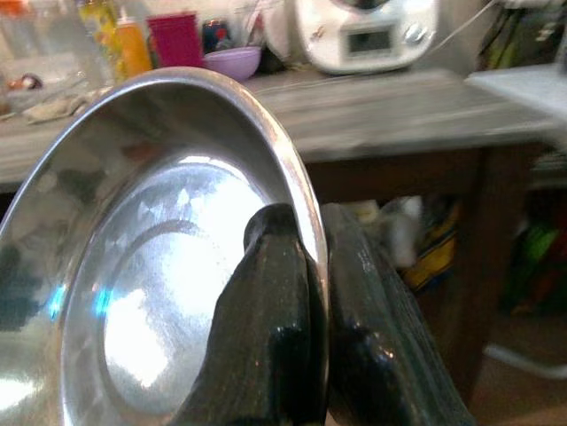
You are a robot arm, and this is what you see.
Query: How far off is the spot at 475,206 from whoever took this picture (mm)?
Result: 497mm
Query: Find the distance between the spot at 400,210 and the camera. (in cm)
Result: 101.2cm
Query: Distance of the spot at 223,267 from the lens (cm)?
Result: 13.3cm
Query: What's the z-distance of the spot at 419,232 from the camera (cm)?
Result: 95.5cm
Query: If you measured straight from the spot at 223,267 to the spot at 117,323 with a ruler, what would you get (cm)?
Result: 6.4cm
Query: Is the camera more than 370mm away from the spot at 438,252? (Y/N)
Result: Y
